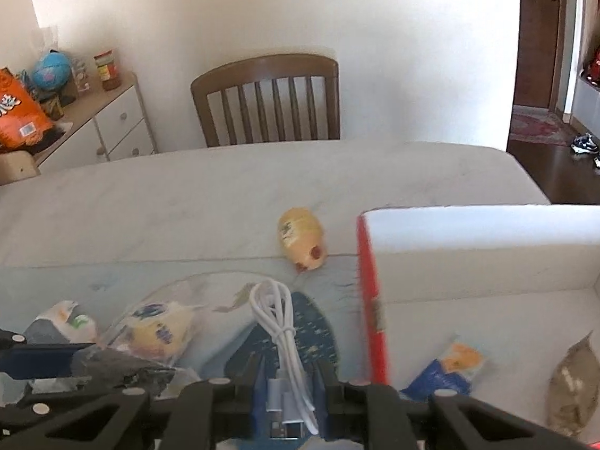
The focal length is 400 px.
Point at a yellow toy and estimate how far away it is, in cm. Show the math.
Pixel: (300, 236)
Opposite edges: (296, 207), (306, 270)
Size in the image = √((306 - 296)² + (270 - 207)²) = 64 px
Physical size ≈ 7.2 cm
Distance = focal length · physical size / size in the image = 400 · 7.2 / 64 = 45.0 cm
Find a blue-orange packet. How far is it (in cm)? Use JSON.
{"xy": [446, 369], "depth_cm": 30.2}
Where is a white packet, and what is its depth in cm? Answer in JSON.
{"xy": [61, 321], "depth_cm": 37.3}
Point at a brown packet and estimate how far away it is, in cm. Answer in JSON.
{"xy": [573, 385], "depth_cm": 23.0}
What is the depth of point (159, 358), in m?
0.338
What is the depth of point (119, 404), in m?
0.083
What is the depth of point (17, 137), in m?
0.749
